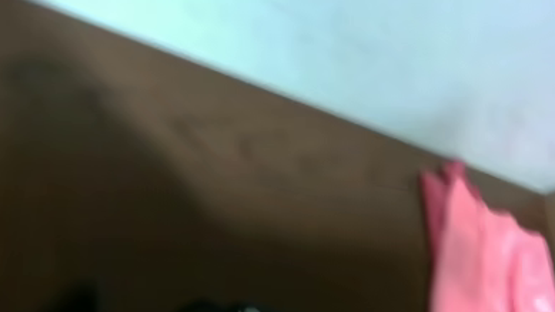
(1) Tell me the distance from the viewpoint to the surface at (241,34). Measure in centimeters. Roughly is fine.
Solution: 58 centimeters, roughly.
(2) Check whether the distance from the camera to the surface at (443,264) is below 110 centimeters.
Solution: yes
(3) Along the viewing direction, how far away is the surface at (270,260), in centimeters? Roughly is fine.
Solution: It's 58 centimeters away.
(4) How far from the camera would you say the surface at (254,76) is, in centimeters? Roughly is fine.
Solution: 66 centimeters, roughly.
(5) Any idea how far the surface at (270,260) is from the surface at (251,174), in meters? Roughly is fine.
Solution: It comes to 0.11 meters.
